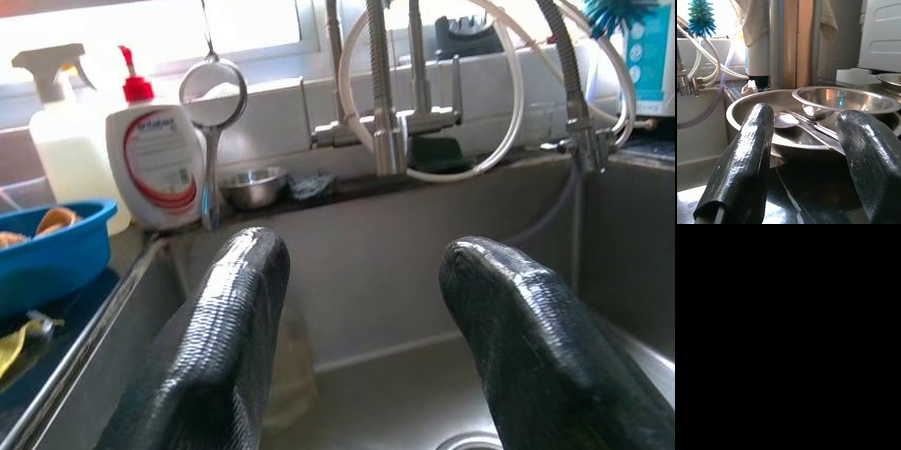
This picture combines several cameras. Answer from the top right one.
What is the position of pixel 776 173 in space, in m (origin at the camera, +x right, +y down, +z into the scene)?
(-0.012, 0.055, 0.166)

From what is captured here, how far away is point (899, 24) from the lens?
0.492 m

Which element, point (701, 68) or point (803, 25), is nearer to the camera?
point (803, 25)

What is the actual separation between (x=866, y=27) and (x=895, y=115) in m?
0.455

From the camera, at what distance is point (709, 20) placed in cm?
39.2

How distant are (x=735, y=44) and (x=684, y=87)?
236mm

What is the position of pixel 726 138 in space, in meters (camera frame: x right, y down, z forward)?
(-0.201, 0.086, 0.590)

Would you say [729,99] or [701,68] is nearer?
[729,99]

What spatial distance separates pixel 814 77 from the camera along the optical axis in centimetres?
43.6

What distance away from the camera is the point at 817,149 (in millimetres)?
154

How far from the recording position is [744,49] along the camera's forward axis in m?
0.572

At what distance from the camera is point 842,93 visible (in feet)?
0.914

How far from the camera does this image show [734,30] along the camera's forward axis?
0.550 metres

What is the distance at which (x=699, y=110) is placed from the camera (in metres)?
0.535

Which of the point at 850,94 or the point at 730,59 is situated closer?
the point at 850,94

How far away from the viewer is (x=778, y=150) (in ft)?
0.569

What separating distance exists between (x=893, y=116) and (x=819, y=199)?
136 millimetres

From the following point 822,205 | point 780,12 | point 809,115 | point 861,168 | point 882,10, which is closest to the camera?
point 861,168

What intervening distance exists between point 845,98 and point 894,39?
353 mm

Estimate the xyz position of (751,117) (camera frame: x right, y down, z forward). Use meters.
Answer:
(-0.017, 0.002, 0.082)

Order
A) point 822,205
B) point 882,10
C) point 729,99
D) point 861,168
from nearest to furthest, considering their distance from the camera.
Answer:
point 861,168
point 822,205
point 729,99
point 882,10

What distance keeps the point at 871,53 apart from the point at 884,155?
581mm

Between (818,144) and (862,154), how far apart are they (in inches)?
4.35
